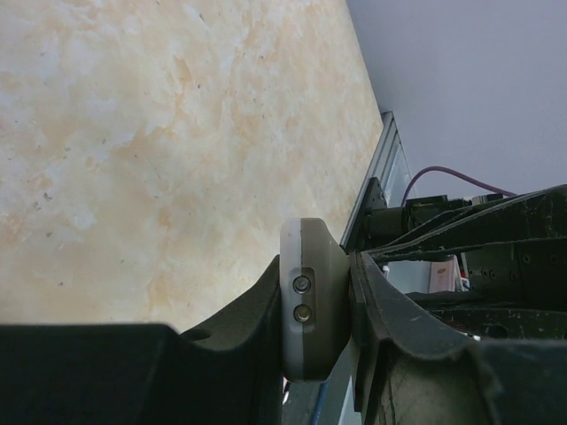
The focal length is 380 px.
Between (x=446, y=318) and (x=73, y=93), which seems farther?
(x=73, y=93)

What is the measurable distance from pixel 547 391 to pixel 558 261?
16.5cm

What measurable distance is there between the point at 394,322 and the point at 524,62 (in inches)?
27.95

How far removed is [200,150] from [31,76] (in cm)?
11.8

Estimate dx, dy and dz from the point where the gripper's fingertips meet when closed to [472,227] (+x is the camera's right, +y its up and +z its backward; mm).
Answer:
(76, 12, -29)

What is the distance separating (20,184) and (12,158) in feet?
0.042

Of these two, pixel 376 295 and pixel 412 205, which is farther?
pixel 412 205

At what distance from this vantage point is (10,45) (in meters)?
0.199

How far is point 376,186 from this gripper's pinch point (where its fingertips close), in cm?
49.9

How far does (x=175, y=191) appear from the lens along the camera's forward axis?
0.910 feet

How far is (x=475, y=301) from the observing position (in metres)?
0.190

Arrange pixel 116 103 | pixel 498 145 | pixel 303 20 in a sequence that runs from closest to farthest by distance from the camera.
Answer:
pixel 116 103 → pixel 303 20 → pixel 498 145

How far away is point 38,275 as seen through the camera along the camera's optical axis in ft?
0.657

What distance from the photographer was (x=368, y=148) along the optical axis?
0.640 metres

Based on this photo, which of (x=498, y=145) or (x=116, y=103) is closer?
(x=116, y=103)

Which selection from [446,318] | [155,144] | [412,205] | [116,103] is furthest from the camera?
[412,205]

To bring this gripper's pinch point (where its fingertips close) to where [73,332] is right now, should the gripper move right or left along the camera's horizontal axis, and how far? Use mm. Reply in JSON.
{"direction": "left", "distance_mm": 34}

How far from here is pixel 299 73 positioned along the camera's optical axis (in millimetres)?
452

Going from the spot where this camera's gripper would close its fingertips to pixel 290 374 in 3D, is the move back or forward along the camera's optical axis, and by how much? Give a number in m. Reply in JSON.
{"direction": "back", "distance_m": 0.043}

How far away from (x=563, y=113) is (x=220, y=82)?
2.092ft

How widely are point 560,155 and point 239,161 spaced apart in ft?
2.197

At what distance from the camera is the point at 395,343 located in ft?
0.229

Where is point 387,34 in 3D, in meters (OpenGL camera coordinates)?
(0.187, 0.319, -0.668)

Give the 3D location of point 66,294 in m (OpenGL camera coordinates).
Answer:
(-0.112, -0.042, -0.210)

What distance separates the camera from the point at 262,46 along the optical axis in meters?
0.387

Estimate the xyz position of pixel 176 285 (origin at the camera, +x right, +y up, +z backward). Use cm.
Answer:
(-7.2, -5.0, -27.1)

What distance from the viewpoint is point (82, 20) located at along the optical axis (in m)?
0.231
